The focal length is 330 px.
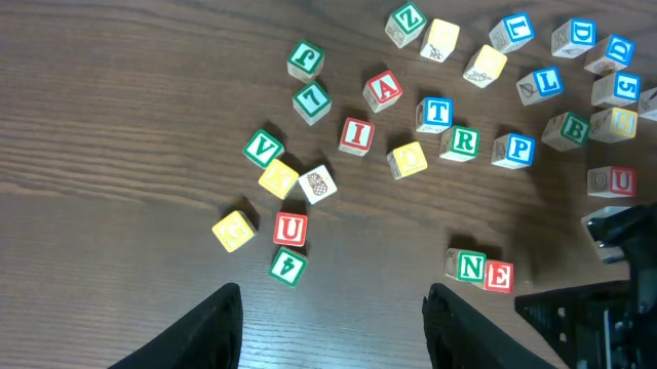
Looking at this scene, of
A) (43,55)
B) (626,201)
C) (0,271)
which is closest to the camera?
(0,271)

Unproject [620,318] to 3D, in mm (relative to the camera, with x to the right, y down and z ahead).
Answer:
(205, 95, 234)

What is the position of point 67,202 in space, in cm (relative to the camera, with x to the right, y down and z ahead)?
(-27.5, 1.8, 34.4)

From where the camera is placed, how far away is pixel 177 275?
1.133 feet

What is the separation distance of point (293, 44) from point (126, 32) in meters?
0.18

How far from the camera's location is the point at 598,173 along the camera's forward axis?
374 mm

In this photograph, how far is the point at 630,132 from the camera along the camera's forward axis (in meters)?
0.37

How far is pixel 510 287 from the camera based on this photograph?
34.1 cm

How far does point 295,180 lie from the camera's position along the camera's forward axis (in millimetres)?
333

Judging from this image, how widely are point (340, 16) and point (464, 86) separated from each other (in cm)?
16.6

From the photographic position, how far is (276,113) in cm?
37.0

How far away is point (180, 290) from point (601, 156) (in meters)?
0.50

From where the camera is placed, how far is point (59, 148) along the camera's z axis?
1.143 feet

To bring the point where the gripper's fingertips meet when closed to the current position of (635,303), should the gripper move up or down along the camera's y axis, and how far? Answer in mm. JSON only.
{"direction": "down", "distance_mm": 51}

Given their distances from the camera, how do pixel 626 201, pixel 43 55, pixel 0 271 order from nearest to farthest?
pixel 0 271 → pixel 43 55 → pixel 626 201

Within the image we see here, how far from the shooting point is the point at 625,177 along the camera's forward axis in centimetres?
36.2

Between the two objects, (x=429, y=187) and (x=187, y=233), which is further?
(x=429, y=187)

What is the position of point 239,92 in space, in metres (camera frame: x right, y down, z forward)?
(-0.101, -0.102, 0.369)

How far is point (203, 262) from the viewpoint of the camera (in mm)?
349

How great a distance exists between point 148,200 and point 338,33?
0.919 ft

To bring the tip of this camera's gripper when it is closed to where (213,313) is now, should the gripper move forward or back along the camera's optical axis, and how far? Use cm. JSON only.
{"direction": "back", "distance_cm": 2.1}

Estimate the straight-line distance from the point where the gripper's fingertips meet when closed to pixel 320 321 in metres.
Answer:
0.28

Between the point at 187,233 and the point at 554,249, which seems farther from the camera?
the point at 554,249

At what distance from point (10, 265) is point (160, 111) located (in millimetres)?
215

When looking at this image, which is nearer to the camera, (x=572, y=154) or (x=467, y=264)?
(x=467, y=264)

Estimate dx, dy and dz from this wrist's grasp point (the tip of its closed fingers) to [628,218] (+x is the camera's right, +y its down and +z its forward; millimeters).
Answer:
(221, -9, 148)

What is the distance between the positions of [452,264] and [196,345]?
0.33m
